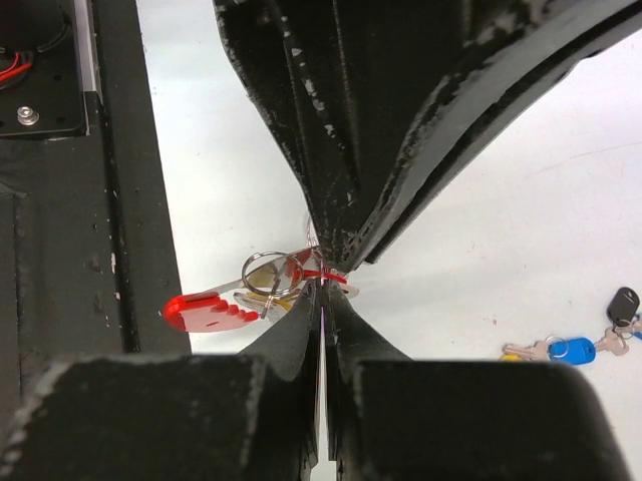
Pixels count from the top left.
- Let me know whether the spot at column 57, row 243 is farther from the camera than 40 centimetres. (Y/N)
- N.
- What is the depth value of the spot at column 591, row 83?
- 48.0 centimetres.
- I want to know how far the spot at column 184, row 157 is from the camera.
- 32.2 centimetres.
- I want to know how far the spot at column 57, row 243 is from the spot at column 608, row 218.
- 50.9 centimetres.
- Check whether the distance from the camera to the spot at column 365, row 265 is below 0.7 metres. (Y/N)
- Y.
